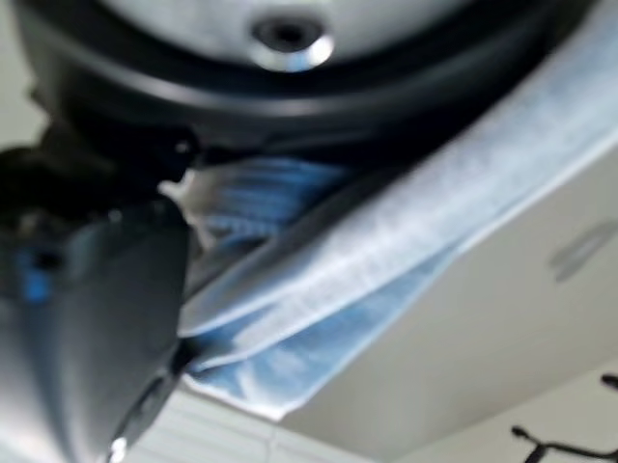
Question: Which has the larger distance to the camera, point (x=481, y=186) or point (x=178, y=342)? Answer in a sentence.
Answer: It's point (x=178, y=342).

